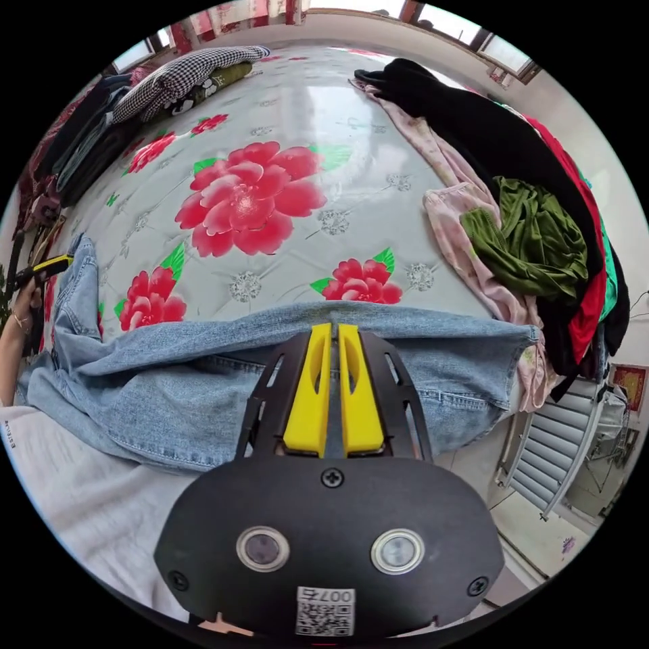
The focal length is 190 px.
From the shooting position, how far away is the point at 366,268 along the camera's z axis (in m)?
0.181

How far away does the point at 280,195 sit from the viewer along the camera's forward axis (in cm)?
17.8

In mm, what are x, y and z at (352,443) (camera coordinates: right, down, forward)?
(9, 38, 59)

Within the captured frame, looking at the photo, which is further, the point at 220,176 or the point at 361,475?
the point at 220,176

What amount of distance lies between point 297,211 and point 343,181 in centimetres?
7.0

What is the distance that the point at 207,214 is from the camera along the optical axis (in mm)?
173

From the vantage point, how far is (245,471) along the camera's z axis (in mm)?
45

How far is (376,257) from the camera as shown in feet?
0.597

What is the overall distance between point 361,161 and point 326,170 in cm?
5.2

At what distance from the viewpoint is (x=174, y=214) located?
0.563ft

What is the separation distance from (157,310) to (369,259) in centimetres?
24.4

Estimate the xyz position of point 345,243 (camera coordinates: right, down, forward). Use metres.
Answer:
(0.020, -0.090, 0.181)

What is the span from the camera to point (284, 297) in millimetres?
176

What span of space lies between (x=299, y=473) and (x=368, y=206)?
0.233 m

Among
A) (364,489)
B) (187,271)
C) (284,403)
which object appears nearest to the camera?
(364,489)

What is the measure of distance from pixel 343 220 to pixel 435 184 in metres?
0.159

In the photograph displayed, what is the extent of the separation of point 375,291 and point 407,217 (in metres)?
0.103

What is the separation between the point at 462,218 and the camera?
17.3cm

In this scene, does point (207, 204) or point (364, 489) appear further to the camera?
point (207, 204)

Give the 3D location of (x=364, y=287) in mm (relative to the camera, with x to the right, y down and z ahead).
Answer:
(38, -43, 180)

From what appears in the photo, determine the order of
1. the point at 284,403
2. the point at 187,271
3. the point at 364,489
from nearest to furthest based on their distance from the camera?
the point at 364,489, the point at 284,403, the point at 187,271

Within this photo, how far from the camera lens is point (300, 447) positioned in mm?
59

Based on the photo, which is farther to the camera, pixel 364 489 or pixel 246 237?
pixel 246 237
